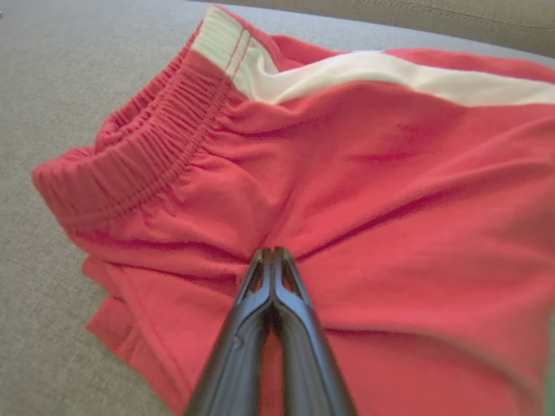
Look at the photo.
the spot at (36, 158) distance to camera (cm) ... 15.6
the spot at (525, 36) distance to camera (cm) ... 35.0
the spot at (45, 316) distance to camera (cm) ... 10.5
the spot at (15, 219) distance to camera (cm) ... 13.2
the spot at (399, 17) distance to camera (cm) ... 37.5
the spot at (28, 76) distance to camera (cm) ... 21.0
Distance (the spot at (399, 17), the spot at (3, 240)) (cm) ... 45.3
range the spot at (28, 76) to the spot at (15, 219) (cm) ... 14.4
